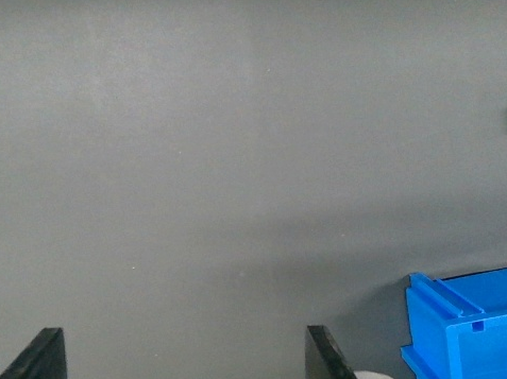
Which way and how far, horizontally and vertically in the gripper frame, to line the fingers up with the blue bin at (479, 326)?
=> The gripper should go 30.9 centimetres right and 10.6 centimetres down.
